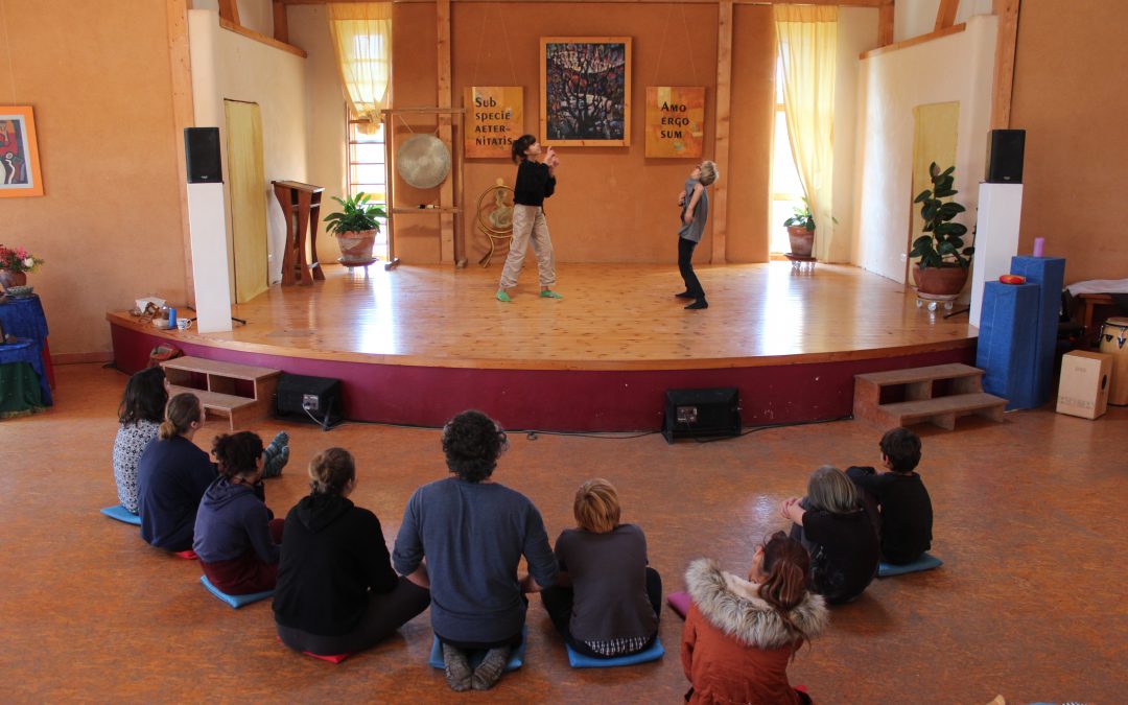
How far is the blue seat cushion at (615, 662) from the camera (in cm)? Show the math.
Endpoints: (567, 658), (665, 651)
Actual size ≈ 36.2 cm
Size in pixels = √((665 - 567)² + (658 - 651)²) = 98 px
Focal length ≈ 930 px
Depth = focal length · actual size / size in pixels = 930 · 36.2 / 98 = 343.5 cm
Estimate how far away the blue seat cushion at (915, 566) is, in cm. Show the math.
Endpoints: (877, 572), (941, 560)
Actual size ≈ 29.7 cm
Size in pixels = √((941 - 877)² + (572 - 560)²) = 65 px
Depth = focal length · actual size / size in pixels = 930 · 29.7 / 65 = 424.9 cm
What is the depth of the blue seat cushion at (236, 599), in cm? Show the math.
Endpoints: (199, 579), (271, 596)
Actual size ≈ 30.8 cm
Size in pixels = √((271 - 199)² + (596 - 579)²) = 74 px
Depth = focal length · actual size / size in pixels = 930 · 30.8 / 74 = 387.1 cm
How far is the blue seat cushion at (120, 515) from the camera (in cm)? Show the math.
Endpoints: (100, 509), (141, 524)
Actual size ≈ 22.0 cm
Size in pixels = √((141 - 100)² + (524 - 509)²) = 44 px
Depth = focal length · actual size / size in pixels = 930 · 22.0 / 44 = 465.0 cm
